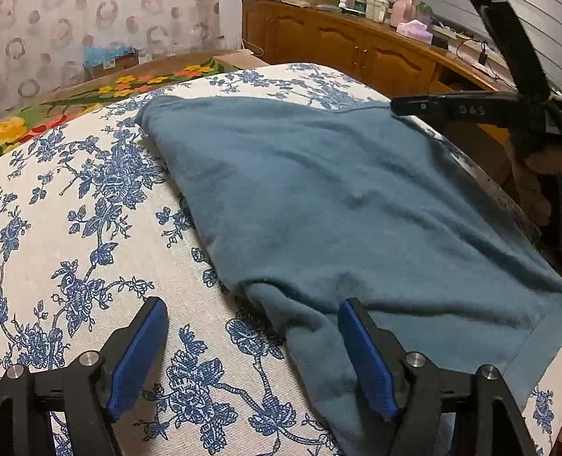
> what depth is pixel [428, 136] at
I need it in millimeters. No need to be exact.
226 mm
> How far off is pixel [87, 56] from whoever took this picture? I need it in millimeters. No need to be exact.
1195 mm
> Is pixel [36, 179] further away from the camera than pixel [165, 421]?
Yes
